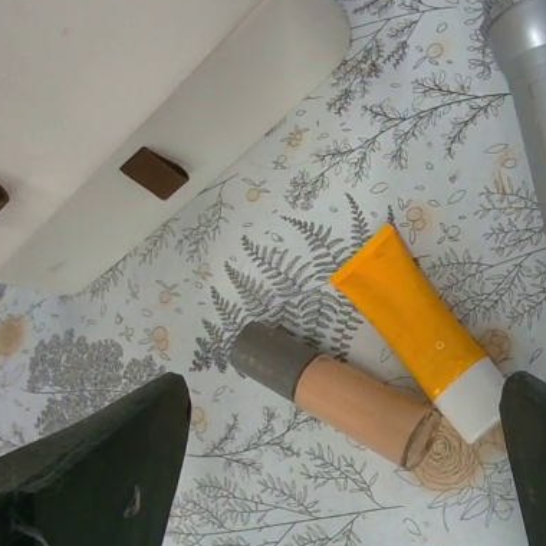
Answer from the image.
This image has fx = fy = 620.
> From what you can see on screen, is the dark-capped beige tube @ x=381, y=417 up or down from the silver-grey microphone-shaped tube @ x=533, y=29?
down
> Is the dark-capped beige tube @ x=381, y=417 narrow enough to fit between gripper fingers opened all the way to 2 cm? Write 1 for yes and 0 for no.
0
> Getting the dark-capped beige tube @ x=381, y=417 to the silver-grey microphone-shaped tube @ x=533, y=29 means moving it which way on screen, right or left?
right
